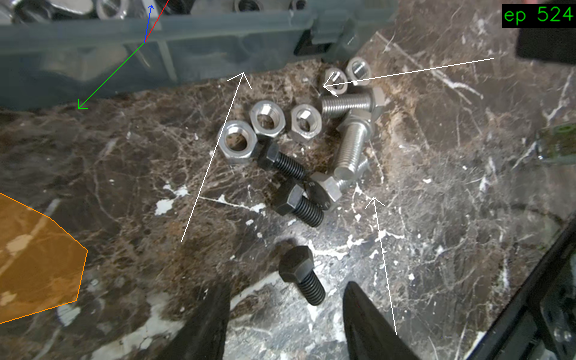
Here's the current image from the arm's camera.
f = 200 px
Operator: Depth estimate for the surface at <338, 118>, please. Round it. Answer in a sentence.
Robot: The depth of the surface at <338, 118> is 0.17 meters.
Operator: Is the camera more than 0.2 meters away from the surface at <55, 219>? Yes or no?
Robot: No
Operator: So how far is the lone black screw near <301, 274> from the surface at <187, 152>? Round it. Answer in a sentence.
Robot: Between the lone black screw near <301, 274> and the surface at <187, 152>, the distance is 0.10 meters.
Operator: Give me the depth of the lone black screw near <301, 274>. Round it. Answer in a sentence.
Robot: The lone black screw near <301, 274> is at a depth of 0.12 meters.
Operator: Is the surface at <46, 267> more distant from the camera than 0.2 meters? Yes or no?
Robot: No
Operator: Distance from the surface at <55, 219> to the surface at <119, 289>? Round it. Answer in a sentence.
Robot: In the real scene, the surface at <119, 289> and the surface at <55, 219> are separated by 0.05 meters, point to point.
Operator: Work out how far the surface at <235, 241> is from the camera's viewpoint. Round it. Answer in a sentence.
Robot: Along the camera's viewing axis, the surface at <235, 241> is 0.13 meters out.
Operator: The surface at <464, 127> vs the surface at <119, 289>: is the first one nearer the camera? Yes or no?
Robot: No
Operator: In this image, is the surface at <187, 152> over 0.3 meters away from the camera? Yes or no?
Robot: No
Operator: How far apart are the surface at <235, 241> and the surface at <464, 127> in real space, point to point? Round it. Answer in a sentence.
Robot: The vector from the surface at <235, 241> to the surface at <464, 127> has a length of 0.26 meters.
